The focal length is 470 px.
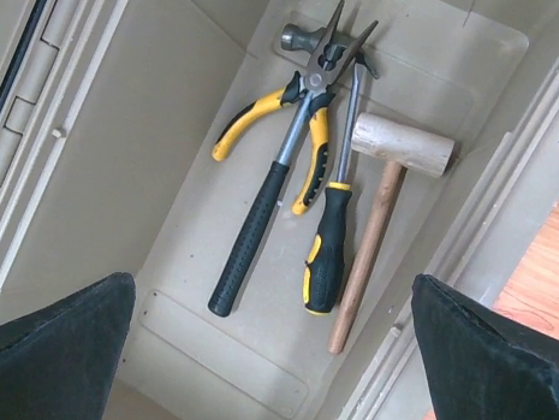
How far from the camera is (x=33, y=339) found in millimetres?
94

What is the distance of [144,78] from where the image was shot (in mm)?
288

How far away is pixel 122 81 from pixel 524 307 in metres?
0.321

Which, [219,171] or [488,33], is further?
[219,171]

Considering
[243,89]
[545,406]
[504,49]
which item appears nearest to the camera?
[545,406]

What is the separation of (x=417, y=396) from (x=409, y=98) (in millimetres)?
237

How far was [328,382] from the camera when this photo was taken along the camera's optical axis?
0.380 meters

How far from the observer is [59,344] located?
10.4 cm

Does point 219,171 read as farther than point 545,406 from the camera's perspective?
Yes

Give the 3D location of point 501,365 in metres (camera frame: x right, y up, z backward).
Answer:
(0.042, -0.029, -0.086)

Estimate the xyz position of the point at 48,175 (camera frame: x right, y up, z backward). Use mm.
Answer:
(-126, 19, -258)

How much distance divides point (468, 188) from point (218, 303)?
232 millimetres

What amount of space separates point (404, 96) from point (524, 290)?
174 millimetres

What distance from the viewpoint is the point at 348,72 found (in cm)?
36.8

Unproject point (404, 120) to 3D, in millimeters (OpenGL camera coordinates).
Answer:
(97, 69, -362)

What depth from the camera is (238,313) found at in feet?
1.304

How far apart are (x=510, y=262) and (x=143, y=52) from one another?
22.5 cm

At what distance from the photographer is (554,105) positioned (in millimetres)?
185

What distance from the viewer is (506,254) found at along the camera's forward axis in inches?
7.49

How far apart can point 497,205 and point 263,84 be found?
9.60 inches

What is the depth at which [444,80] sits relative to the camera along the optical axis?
356mm

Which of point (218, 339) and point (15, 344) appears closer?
point (15, 344)

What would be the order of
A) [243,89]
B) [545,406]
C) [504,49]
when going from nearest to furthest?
1. [545,406]
2. [504,49]
3. [243,89]
